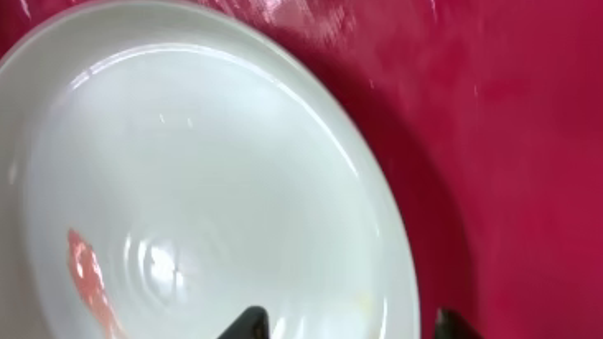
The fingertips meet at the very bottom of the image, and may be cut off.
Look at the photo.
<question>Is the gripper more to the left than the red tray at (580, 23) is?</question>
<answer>Yes.</answer>
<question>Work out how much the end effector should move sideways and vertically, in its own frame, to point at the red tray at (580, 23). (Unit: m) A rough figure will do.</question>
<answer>Right 0.06 m, then up 0.04 m.</answer>
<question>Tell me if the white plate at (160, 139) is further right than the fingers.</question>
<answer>No.</answer>
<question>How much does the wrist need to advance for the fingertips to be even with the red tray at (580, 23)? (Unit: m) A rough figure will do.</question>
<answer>Approx. 0.07 m.</answer>
